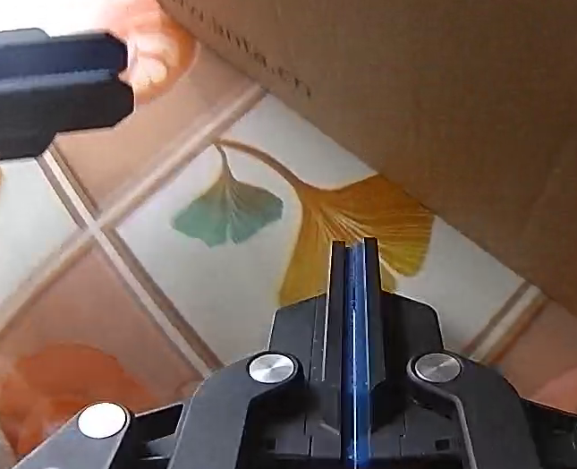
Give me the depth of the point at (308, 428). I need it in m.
About 0.078 m from the camera.
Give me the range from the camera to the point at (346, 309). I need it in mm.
About 102 mm from the camera.
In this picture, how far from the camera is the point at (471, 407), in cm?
Estimated at 7.3 cm.
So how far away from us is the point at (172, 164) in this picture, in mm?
The depth is 168 mm.
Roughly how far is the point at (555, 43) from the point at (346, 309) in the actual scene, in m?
My estimate is 0.060 m.
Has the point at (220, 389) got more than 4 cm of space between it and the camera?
Yes
